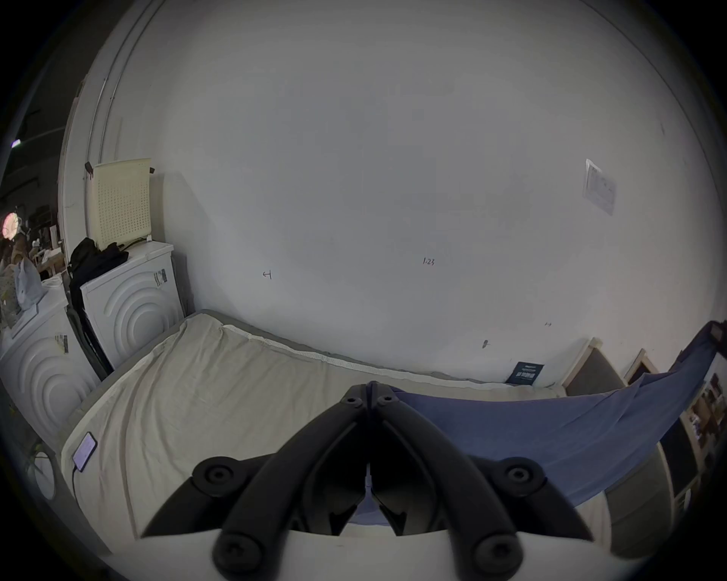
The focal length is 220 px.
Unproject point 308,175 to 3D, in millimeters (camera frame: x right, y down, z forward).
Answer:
(-196, -413, 679)

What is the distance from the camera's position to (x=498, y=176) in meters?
0.548

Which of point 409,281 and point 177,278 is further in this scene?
point 177,278

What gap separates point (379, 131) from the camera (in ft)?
1.885

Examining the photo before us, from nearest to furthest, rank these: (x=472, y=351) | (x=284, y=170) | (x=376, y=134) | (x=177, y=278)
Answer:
1. (x=376, y=134)
2. (x=284, y=170)
3. (x=472, y=351)
4. (x=177, y=278)

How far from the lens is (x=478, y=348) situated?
31.54 inches

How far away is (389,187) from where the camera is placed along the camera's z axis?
0.646 meters

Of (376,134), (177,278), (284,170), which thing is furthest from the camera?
(177,278)

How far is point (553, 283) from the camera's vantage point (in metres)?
0.629

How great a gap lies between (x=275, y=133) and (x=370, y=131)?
371 mm

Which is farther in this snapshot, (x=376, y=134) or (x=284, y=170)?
(x=284, y=170)

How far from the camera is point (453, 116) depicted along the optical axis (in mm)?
502

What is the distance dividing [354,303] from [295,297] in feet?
0.861

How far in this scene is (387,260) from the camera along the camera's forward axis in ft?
2.443

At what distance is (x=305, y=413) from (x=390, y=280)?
1.759 feet

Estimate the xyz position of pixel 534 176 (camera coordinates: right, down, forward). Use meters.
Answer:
(0.578, -0.390, 0.510)

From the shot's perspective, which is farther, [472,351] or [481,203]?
[472,351]

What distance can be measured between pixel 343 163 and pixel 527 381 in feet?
4.086

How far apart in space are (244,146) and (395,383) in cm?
113.3

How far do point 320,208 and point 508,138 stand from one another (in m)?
0.705

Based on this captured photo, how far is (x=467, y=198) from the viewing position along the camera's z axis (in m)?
0.604

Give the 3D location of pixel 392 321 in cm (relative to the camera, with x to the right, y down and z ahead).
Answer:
(11.0, 11.7, 83.4)

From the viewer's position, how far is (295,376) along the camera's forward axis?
72.4 centimetres
